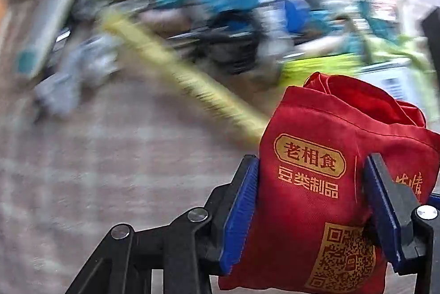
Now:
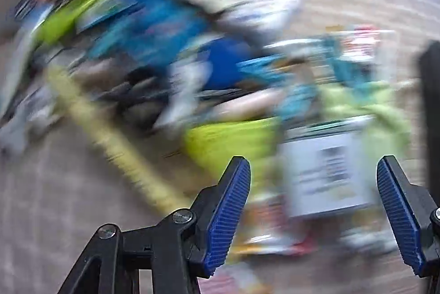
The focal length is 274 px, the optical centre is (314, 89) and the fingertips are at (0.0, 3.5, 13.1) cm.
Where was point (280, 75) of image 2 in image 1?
[337, 25]
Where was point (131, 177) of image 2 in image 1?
[227, 112]
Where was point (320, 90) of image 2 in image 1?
[365, 39]
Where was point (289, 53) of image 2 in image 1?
[337, 10]
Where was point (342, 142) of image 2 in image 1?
[396, 75]
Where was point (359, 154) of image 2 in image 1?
[408, 84]
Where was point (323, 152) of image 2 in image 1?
[384, 81]
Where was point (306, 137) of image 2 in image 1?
[370, 71]
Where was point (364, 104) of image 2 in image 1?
[400, 50]
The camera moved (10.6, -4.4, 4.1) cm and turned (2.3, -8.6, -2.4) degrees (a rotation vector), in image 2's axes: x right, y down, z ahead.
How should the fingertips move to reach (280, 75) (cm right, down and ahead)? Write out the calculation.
In image 1: (337, 25)
Lens distortion: small
Without the rotation = (337, 25) rotated by (-2.3, 8.6, 2.4) degrees = (381, 37)
Disparity in x = 381 - 280 = 101 px
Pixels from centre = 381 - 314 = 67 px
Depth = (focal length × move right - pixels from centre × move ahead) / disparity = (274 × 10.6 - 67 × 4.1) / 101 = (2904.4 - 274.7) / 101 = 2629.7 / 101 = 26.0 cm
Right of the camera = (x - centre x) × depth / focal length = (280 - 314) × 26.0 / 274 = -3.2 cm
Down from the camera = (y - centre y) × depth / focal length = (75 - 89) × 26.0 / 274 = -1.3 cm
Offset = (right, down, depth) - fingertips = (-3.2, -1.3, 26.0) - (0.0, 3.5, 13.1) = (-3.2, -4.8, 12.9) cm
Between the fingers? no
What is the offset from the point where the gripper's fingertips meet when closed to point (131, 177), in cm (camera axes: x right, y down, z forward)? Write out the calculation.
In image 1: (227, 112)
Lens distortion: too large to triangulate
Depth by eye ≈ 17.4 cm
Right of the camera ≈ -14.4 cm
Down from the camera ≈ 6.9 cm
Offset = (right, down, depth) - fingertips = (-14.4, 6.9, 17.4) - (0.0, 3.5, 13.1) = (-14.4, 3.4, 4.3) cm
Between the fingers? no
